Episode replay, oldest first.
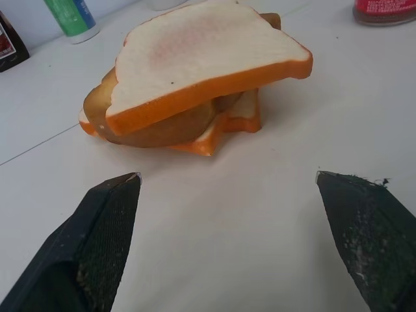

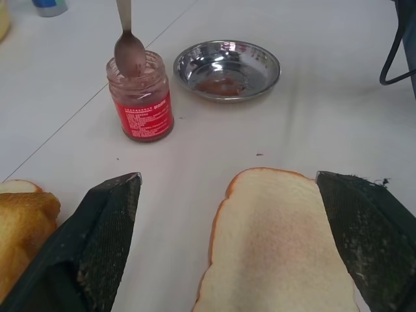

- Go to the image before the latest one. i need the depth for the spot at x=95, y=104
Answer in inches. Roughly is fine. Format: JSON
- {"result_in": 6}
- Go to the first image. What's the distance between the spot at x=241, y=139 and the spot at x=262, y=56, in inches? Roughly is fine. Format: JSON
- {"result_in": 2}
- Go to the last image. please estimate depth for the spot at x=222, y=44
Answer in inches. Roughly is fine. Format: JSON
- {"result_in": 14}
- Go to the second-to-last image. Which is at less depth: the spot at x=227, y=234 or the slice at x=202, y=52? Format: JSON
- {"result": "spot at x=227, y=234"}
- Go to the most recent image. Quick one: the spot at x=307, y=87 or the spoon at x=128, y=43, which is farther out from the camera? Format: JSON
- {"result": "spot at x=307, y=87"}
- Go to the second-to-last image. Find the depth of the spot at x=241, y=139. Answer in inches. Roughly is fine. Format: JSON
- {"result_in": 7}
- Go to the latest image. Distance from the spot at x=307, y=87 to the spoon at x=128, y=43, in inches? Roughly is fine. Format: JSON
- {"result_in": 9}
